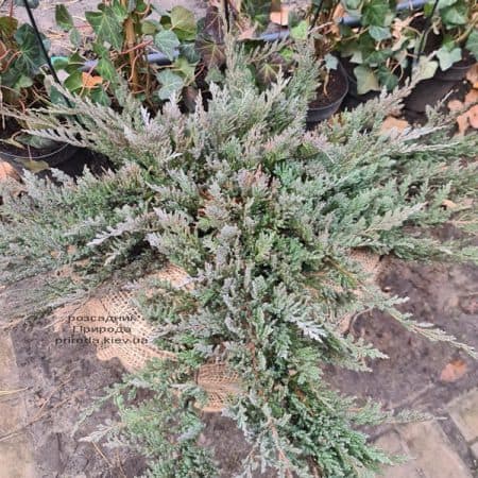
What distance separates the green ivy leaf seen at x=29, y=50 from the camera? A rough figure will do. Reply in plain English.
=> 1110mm.
